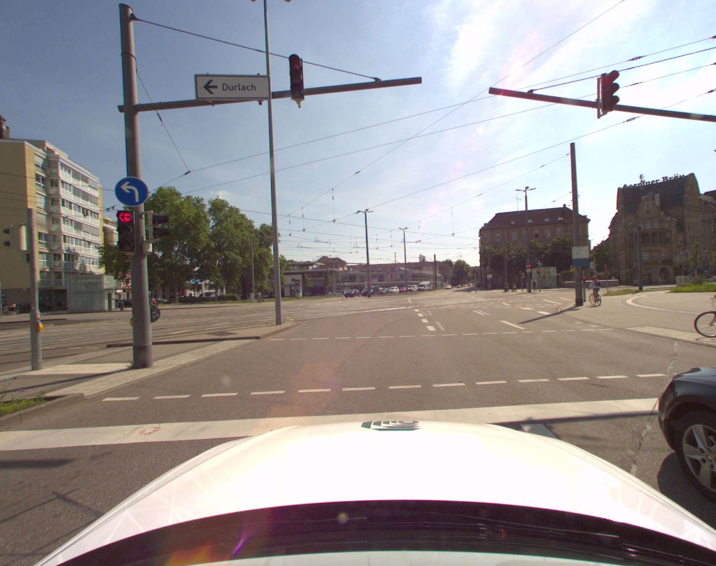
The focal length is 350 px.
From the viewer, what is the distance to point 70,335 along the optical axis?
16012 millimetres

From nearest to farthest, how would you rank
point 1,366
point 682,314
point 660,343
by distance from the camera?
point 660,343, point 1,366, point 682,314

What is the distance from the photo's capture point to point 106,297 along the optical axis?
43885mm

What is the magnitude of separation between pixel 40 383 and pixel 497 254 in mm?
78364

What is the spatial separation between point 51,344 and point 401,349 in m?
12.2

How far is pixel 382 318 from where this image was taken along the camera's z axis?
58.5 feet

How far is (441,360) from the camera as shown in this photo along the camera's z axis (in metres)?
7.24

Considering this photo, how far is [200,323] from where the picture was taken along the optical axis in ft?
62.5

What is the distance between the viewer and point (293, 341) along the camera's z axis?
10791 mm

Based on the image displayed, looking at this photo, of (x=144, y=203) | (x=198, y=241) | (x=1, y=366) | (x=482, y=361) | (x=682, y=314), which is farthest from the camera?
(x=198, y=241)

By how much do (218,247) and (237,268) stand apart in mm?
14108

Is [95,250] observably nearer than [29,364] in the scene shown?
No

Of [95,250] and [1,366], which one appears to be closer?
[1,366]

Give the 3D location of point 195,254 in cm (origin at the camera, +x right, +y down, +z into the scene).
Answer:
(-2721, -470, 6194)

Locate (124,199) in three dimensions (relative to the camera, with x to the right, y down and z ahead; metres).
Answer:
(-4.66, -1.65, 7.48)

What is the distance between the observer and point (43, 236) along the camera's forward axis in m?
54.1

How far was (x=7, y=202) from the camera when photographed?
5053 cm

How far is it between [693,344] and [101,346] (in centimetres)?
1690

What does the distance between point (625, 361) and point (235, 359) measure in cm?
819

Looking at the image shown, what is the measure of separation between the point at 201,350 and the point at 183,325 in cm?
1003

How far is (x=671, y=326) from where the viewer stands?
35.4 ft

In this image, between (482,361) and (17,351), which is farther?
(17,351)

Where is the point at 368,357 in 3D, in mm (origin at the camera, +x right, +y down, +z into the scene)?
(260, 1633, 7785)
